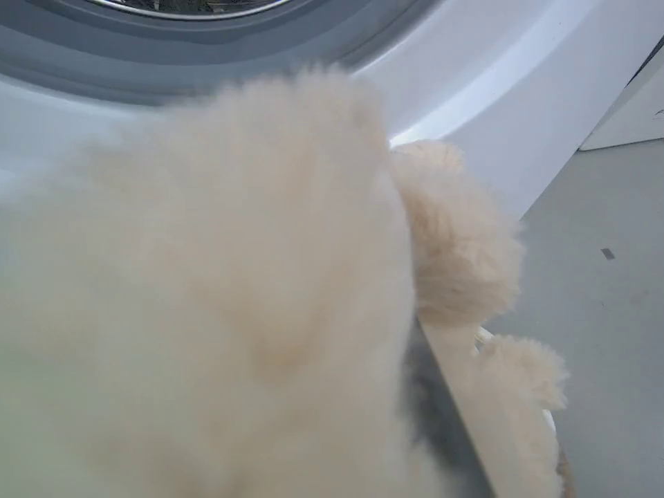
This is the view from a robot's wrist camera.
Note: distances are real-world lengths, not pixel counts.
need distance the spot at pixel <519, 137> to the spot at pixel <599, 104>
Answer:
roughly 74 millimetres
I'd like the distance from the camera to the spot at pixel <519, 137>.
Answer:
roughly 274 millimetres
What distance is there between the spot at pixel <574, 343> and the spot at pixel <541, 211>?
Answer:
roughly 234 millimetres
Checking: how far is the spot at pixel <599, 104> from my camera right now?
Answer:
roughly 259 millimetres
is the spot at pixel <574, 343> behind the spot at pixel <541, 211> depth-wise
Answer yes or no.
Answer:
no
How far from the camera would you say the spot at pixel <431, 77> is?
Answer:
roughly 233 millimetres
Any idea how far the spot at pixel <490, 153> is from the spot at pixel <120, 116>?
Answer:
roughly 276 millimetres
